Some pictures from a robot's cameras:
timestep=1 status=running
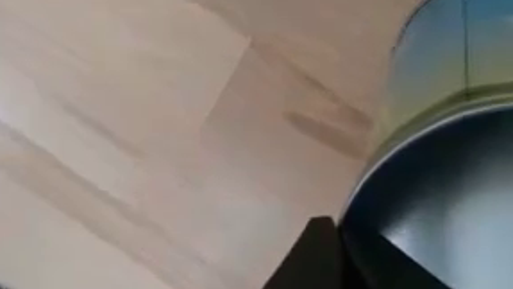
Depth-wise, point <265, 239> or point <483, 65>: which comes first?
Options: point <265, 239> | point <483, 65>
point <483, 65>
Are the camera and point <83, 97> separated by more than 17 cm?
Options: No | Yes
Yes
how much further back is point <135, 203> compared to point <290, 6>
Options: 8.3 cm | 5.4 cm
5.4 cm
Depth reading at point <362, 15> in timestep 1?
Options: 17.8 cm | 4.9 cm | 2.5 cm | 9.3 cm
17.8 cm
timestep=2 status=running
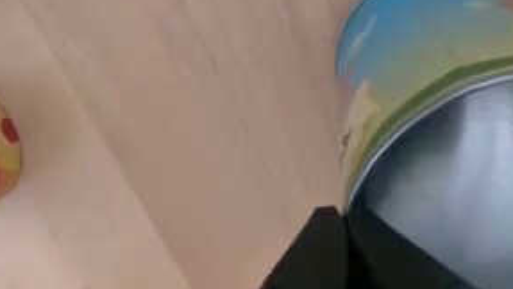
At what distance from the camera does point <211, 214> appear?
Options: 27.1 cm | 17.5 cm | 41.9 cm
27.1 cm
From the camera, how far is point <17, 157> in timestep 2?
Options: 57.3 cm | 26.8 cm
26.8 cm
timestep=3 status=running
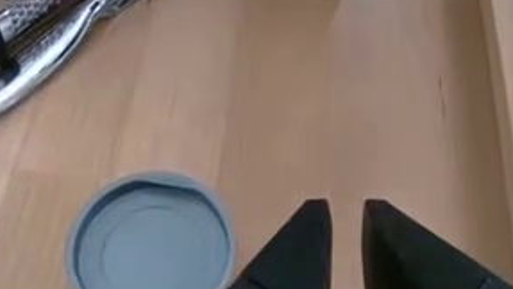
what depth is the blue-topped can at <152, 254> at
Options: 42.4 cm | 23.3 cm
23.3 cm
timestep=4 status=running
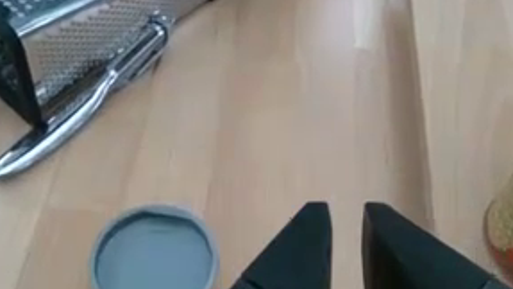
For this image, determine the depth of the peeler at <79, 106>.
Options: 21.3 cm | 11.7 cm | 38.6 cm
38.6 cm
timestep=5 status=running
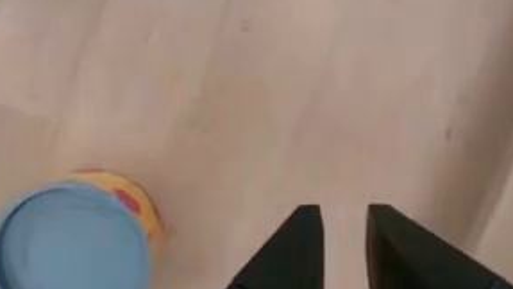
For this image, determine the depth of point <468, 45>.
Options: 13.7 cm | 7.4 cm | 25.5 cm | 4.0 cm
25.5 cm
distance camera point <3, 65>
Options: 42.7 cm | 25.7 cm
25.7 cm
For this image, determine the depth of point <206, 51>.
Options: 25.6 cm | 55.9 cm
25.6 cm
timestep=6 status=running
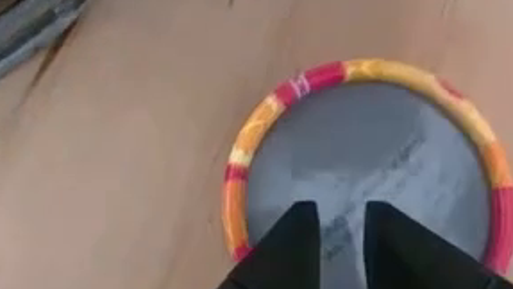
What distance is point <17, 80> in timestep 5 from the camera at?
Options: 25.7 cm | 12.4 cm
25.7 cm
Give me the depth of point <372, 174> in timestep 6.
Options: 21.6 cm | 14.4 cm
14.4 cm
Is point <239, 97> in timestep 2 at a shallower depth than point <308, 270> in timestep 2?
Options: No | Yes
No
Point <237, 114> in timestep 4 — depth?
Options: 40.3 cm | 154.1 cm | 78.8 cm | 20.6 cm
40.3 cm
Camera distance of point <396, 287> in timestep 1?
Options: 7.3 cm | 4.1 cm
7.3 cm
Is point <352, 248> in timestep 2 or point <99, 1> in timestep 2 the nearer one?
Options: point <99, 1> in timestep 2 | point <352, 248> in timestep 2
point <352, 248> in timestep 2
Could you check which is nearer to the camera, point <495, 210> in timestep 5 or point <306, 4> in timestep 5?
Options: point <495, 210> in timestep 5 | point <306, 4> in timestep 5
point <495, 210> in timestep 5
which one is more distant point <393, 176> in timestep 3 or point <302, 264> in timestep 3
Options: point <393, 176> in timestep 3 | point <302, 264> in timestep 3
point <393, 176> in timestep 3
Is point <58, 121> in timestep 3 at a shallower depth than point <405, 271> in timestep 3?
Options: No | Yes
No
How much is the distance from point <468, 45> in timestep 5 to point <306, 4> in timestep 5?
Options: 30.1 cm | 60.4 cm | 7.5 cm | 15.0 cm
7.5 cm
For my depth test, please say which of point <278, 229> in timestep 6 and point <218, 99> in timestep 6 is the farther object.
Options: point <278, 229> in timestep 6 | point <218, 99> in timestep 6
point <218, 99> in timestep 6
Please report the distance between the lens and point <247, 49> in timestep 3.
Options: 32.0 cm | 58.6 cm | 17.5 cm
32.0 cm
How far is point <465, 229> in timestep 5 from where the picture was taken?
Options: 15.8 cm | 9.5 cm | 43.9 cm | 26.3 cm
26.3 cm
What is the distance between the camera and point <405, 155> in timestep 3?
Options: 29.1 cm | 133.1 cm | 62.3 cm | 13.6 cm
29.1 cm
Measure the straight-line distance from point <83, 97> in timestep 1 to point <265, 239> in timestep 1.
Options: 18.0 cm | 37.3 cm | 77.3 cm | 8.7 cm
8.7 cm
